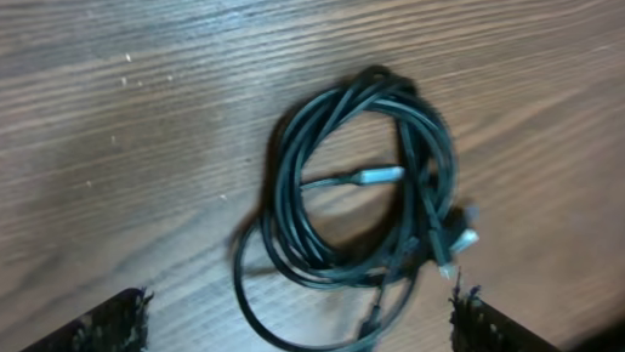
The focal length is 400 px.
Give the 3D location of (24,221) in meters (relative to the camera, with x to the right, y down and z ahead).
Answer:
(-0.135, 0.021, 0.181)

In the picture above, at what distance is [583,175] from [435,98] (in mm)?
143

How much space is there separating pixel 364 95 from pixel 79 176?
144mm

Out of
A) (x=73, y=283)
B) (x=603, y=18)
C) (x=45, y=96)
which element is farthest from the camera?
(x=603, y=18)

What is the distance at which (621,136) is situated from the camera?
29.2 cm

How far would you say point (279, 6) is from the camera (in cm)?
19.4

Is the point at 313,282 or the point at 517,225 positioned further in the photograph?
the point at 517,225

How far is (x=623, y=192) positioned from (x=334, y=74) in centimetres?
25.8

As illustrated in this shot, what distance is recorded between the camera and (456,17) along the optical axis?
0.743 ft

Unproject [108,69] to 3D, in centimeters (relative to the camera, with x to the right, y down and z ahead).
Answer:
(-9.3, -4.8, 17.7)

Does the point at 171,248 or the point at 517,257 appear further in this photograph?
the point at 517,257

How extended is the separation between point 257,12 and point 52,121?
0.108 meters

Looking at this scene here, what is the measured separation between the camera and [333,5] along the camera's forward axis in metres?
0.202

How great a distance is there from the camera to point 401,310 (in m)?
0.259

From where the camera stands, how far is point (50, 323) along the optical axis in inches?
7.70

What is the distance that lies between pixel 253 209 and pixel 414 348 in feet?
0.522

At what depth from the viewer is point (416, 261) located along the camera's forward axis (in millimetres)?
245

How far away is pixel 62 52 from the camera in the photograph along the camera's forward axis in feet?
0.557

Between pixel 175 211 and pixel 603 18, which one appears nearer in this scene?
pixel 175 211

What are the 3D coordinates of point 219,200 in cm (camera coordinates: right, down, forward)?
(-4.9, 1.3, 20.8)

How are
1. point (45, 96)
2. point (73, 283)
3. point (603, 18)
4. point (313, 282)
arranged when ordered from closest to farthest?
point (45, 96), point (73, 283), point (313, 282), point (603, 18)

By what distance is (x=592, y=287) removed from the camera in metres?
0.323

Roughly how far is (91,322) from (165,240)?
136 mm
